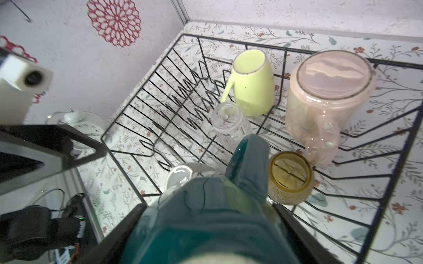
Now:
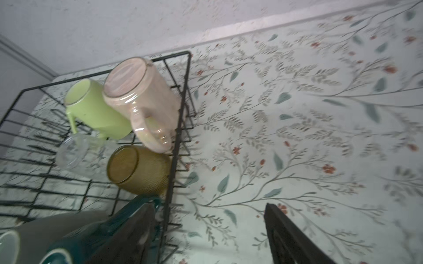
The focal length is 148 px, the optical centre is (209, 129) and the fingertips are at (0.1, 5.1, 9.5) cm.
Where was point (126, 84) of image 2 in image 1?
[333, 85]
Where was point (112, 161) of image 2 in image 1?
[275, 160]
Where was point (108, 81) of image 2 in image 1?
[305, 71]
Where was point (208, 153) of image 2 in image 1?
[349, 186]
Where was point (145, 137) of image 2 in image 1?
[321, 150]
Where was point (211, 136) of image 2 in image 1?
[362, 169]
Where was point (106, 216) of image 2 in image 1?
[217, 174]
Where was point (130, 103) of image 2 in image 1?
[326, 109]
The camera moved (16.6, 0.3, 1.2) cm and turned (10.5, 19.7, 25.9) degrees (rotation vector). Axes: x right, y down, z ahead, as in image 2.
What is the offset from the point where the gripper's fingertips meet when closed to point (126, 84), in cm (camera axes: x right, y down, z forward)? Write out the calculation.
Same point in image 1: (333, 85)
Lens distortion: small
With the camera's turn undone = (333, 85) rotated by (-10.5, -19.7, -25.9) degrees = (243, 88)
Parallax in x = 243 − 126 = 117 px
Pixels from centre = 243 − 209 = 34 px
Depth = (focal length × move right − pixels from centre × move ahead) / parallax = (148 × 16.6 − 34 × 1.2) / 117 = (2456.8 − 40.8) / 117 = 2416 / 117 = 20.6 cm
Right of the camera ≈ -11.6 cm
Down from the camera ≈ -5.9 cm
Offset = (right, down, depth) − fingertips = (-11.6, -5.9, 20.6) − (0.1, 5.1, 9.5) = (-11.7, -11.0, 11.1) cm
Would closing now pinch that exact spot? no
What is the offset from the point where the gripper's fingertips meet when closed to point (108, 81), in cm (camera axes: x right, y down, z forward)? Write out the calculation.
Same point in image 1: (305, 71)
Lens distortion: small
With the camera's turn undone = (305, 71) rotated by (-10.5, -19.7, -25.9) degrees = (219, 85)
Parallax in x = 219 − 108 = 111 px
Pixels from centre = 219 − 209 = 10 px
Depth = (focal length × move right − pixels from centre × move ahead) / parallax = (148 × 16.6 − 10 × 1.2) / 111 = (2456.8 − 12) / 111 = 2444.8 / 111 = 22.0 cm
Right of the camera ≈ -15.1 cm
Down from the camera ≈ -6.7 cm
Offset = (right, down, depth) − fingertips = (-15.1, -6.7, 22.0) − (0.1, 5.1, 9.5) = (-15.2, -11.8, 12.5) cm
Would closing now pinch that exact spot? no
